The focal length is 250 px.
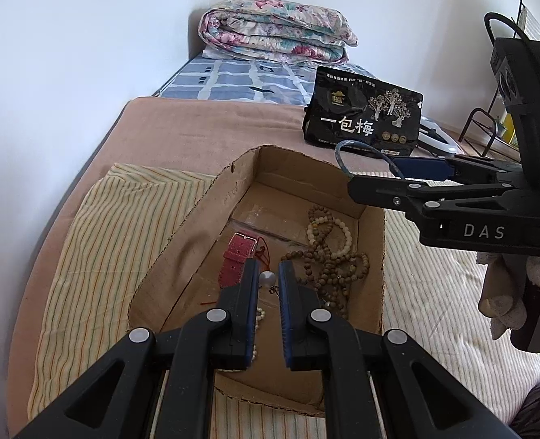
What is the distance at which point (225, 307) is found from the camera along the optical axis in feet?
0.280

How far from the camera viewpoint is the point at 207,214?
0.786 feet

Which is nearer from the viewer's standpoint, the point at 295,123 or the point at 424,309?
the point at 424,309

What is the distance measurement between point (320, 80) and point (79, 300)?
1.577 ft

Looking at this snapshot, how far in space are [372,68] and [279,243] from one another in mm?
1755

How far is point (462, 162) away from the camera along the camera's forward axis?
150mm

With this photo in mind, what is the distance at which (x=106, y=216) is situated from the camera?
262mm

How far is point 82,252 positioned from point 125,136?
25.9 centimetres

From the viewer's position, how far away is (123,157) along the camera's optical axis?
347 mm

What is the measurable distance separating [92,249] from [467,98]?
2.622 meters

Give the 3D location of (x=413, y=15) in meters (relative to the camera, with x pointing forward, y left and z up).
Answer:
(1.081, -1.033, 1.414)

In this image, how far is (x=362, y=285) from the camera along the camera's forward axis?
0.229 metres

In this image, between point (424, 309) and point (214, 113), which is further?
point (214, 113)

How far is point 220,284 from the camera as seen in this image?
0.638ft

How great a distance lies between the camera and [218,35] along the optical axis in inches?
33.43

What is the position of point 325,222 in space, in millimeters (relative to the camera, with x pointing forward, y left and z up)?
(307, -70, -5)

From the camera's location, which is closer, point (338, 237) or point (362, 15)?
point (338, 237)
